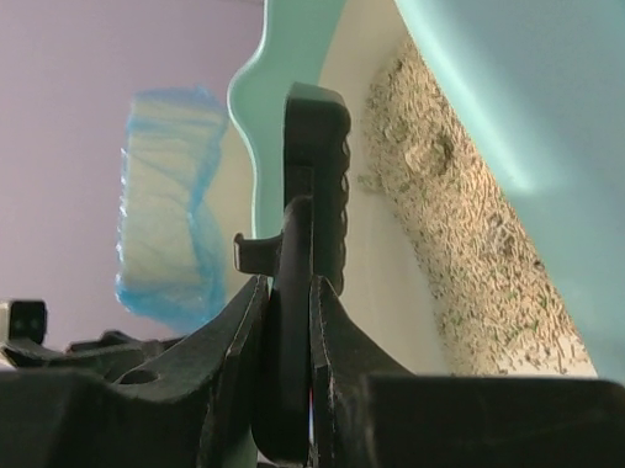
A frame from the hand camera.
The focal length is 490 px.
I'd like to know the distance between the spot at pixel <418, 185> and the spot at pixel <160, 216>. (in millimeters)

~229 millimeters.

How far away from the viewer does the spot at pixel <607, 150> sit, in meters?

~0.131 meters.

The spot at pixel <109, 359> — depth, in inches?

~13.7 inches.

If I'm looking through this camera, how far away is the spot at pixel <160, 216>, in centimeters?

~43.0 centimeters.

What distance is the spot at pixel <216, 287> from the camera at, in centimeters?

~46.6 centimeters.

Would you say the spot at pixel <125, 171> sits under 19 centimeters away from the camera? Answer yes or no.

No.

